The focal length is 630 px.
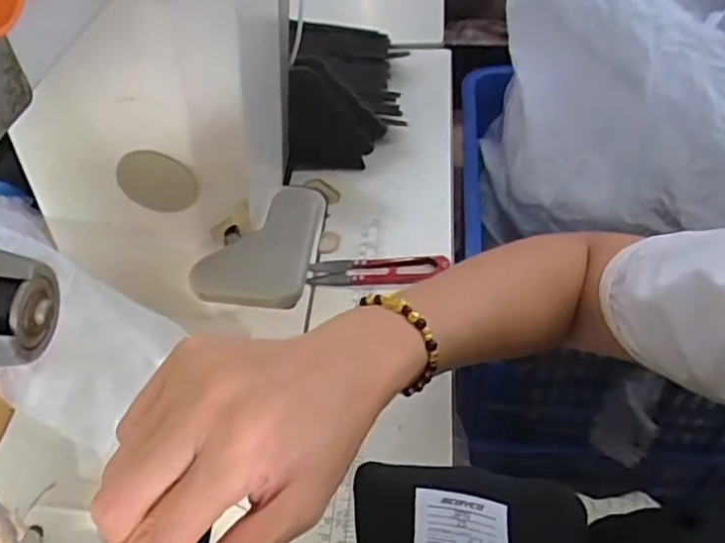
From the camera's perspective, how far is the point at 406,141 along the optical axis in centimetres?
59.4

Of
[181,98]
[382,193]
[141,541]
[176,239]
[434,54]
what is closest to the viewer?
[141,541]

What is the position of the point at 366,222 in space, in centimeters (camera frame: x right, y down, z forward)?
(0.3, -4.2, 54.0)

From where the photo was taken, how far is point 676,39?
0.48 metres

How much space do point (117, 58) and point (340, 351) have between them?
185mm

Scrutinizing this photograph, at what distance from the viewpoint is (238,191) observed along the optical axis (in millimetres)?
408

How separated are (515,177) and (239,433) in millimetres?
477

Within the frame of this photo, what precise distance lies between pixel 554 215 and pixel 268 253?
30.4 cm

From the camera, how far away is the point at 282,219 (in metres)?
0.43

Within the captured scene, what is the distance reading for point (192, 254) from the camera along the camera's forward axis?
0.43 metres

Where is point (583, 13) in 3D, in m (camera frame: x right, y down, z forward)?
(0.188, -0.219, 0.533)

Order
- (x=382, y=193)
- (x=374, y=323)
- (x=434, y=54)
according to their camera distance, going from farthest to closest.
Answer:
(x=434, y=54)
(x=382, y=193)
(x=374, y=323)

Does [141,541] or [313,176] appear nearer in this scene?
[141,541]

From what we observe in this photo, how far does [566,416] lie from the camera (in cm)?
79.1

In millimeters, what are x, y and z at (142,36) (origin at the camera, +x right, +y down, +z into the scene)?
(-105, -113, 305)

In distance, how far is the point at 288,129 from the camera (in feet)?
1.81

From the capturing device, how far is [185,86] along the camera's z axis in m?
0.34

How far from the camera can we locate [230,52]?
33.6 centimetres

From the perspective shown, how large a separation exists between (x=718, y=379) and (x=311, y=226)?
0.863 feet

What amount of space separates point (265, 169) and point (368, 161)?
0.10m

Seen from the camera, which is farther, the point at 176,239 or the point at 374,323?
the point at 176,239

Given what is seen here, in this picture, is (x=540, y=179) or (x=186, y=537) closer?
(x=186, y=537)

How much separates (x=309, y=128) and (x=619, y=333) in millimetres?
318
